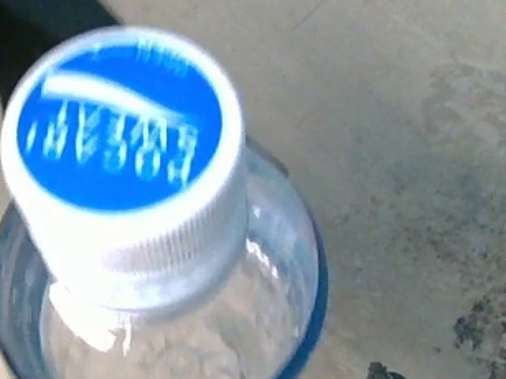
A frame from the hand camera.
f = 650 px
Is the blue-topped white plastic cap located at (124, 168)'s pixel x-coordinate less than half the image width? Yes
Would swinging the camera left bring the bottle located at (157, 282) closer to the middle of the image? Yes
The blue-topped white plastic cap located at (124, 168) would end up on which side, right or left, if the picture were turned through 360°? Left
